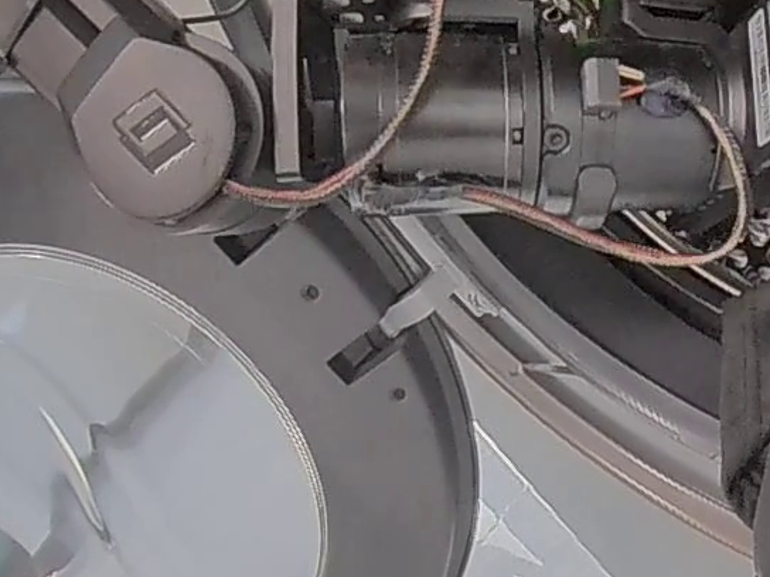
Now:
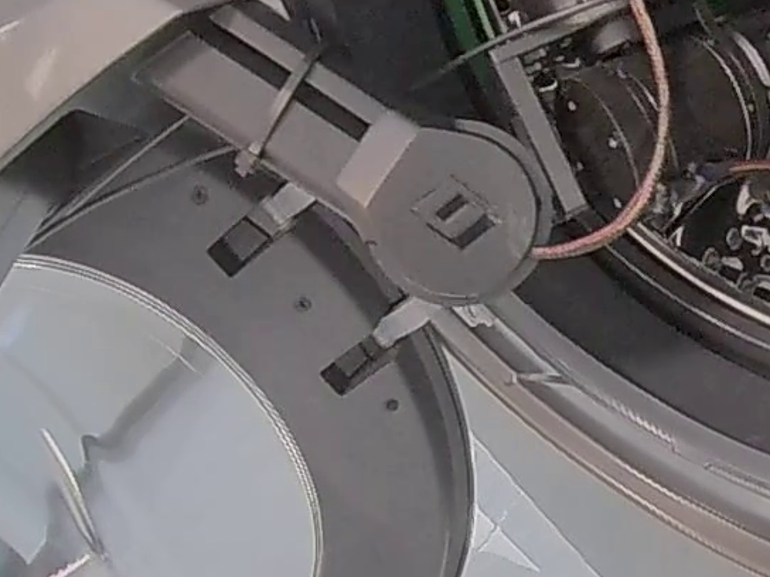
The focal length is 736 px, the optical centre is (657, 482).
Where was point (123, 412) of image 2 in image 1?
[130, 401]
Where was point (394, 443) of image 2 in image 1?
[400, 433]
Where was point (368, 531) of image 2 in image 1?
[373, 520]
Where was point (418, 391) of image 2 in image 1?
[424, 380]
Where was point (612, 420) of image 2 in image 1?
[617, 411]
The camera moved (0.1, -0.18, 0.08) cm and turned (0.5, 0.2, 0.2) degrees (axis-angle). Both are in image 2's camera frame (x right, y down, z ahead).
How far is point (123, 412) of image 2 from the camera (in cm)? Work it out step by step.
In image 1: (130, 401)
Lens distortion: too large to triangulate
Depth by eye ≈ 29.7 cm
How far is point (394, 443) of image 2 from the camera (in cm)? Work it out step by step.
In image 1: (400, 433)
Lens distortion: too large to triangulate
Depth by eye ≈ 35.8 cm
